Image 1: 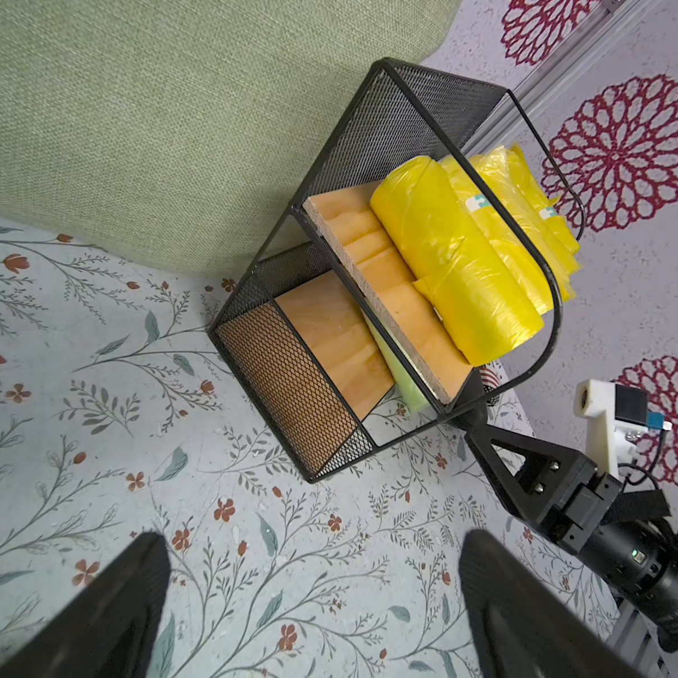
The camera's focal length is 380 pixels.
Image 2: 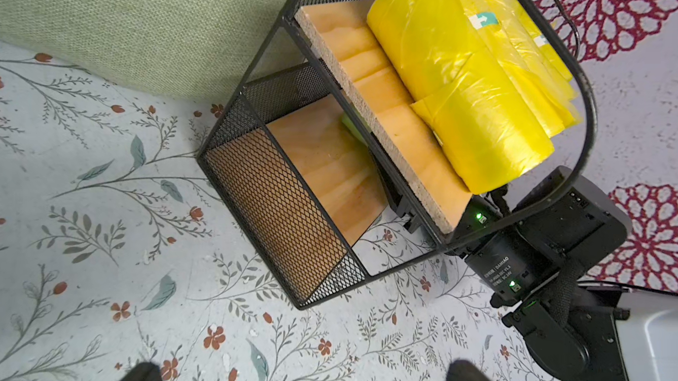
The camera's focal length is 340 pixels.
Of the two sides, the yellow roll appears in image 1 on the right.
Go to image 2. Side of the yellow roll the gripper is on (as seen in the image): left
